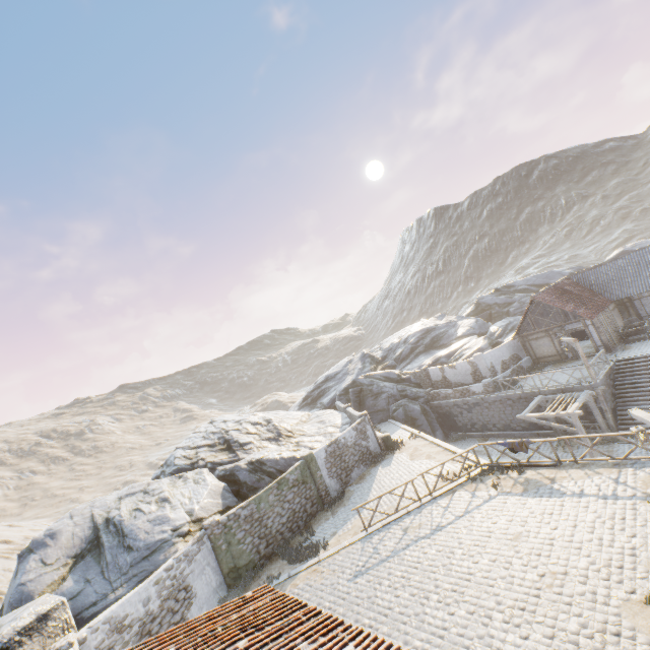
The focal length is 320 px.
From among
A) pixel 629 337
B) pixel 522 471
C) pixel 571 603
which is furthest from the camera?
pixel 629 337

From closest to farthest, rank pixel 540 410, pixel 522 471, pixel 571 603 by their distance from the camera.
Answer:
1. pixel 571 603
2. pixel 522 471
3. pixel 540 410

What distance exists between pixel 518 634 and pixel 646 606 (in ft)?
9.64

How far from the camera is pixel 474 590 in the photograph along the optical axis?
981 centimetres

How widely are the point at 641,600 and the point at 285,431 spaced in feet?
76.2

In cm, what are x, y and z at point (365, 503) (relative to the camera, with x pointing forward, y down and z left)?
(1512, 829, -187)

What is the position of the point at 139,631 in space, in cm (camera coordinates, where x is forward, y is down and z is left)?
(1190, 1121, 679)

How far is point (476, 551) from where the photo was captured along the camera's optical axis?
36.8 feet

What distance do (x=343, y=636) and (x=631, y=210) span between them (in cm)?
9821

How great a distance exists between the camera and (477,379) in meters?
28.0

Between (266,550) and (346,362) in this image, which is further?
(346,362)

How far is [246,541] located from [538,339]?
26.9m

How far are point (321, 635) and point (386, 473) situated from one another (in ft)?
48.4

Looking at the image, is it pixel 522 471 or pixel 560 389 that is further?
pixel 560 389

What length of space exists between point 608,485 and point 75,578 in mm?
21769

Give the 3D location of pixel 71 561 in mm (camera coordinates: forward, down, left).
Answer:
(15141, 11001, 11805)

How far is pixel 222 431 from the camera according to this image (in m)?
28.6

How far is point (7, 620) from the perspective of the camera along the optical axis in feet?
37.5

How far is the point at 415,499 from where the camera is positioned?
15453 millimetres

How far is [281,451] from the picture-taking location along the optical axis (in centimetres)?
2278

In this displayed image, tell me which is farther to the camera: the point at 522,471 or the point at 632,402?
the point at 632,402

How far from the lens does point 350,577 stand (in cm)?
1261

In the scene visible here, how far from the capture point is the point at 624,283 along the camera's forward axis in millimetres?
26516
